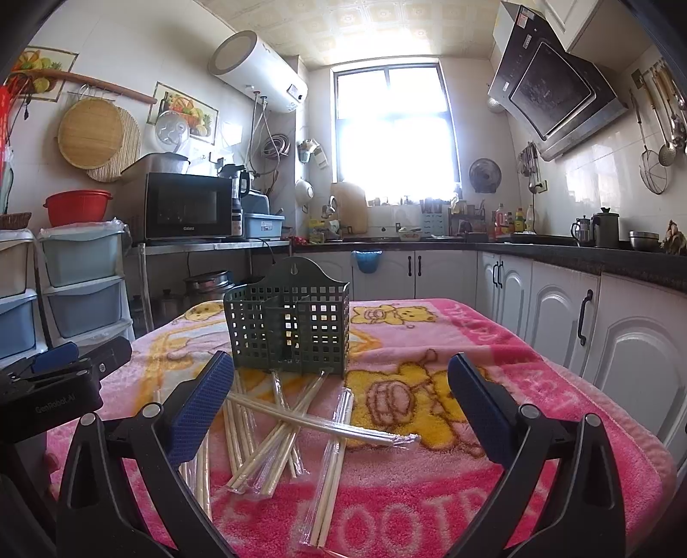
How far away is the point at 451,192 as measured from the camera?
6.665 ft

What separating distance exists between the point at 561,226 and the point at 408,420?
1675 millimetres

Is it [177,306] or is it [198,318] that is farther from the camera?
[177,306]

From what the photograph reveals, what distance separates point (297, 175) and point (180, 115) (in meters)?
1.138

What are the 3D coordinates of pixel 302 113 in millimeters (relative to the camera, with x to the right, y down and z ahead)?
(-360, -1571, 2080)

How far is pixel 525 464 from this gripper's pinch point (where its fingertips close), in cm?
10.0

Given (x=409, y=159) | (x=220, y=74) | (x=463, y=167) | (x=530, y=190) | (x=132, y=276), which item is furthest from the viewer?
(x=409, y=159)

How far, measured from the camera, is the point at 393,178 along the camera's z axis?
2.209 meters

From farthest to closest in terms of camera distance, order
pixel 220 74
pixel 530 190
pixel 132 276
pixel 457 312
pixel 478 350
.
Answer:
pixel 530 190
pixel 220 74
pixel 132 276
pixel 457 312
pixel 478 350

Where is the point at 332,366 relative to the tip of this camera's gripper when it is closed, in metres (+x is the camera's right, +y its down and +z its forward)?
(-0.013, 0.078, 0.217)

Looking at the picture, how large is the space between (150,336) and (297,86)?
6.986 ft

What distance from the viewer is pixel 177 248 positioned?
34.33 inches

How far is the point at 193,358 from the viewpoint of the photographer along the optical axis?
15.37 inches

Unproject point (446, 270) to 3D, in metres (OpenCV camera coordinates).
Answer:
(0.668, -0.074, 1.574)

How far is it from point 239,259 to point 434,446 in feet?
6.137

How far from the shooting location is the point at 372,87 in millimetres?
2158

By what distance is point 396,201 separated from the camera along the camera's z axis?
86.14 inches

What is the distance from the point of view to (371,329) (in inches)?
21.23

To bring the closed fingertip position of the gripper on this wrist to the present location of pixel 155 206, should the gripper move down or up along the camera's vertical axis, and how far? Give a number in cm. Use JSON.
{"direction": "up", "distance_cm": 31.8}

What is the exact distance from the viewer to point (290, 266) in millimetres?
411

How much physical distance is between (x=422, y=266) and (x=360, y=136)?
148.8 cm

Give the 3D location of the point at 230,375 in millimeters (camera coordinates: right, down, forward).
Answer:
(-48, 40, 101)

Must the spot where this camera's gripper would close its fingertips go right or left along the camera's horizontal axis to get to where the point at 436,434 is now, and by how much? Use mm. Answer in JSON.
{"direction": "right", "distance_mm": 90}

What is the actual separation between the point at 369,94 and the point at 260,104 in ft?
3.841

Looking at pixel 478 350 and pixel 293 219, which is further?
pixel 293 219

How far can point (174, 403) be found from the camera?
2.57 inches

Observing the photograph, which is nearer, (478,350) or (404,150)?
(478,350)
